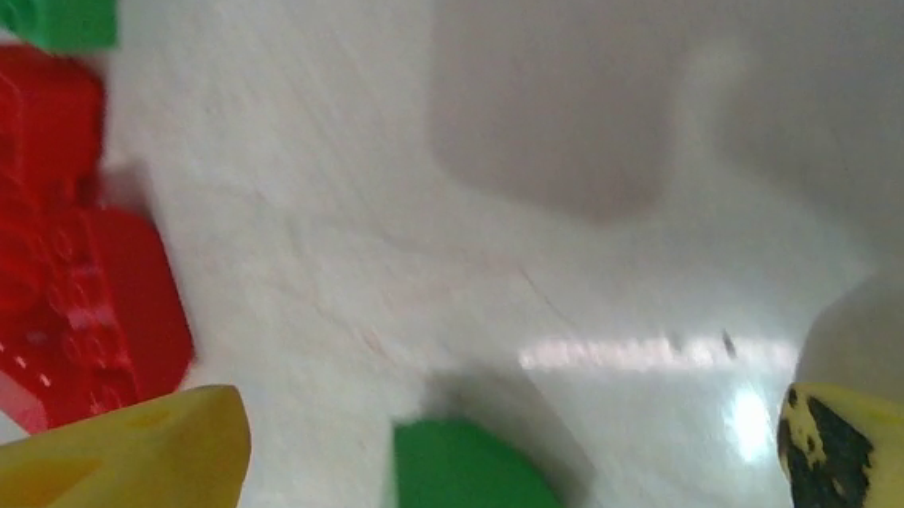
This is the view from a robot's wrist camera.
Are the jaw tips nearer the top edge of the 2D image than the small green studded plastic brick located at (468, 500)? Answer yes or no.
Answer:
Yes
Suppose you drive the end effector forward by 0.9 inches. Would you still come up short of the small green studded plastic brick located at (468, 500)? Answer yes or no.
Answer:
No
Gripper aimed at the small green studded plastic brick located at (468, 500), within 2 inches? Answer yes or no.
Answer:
Yes
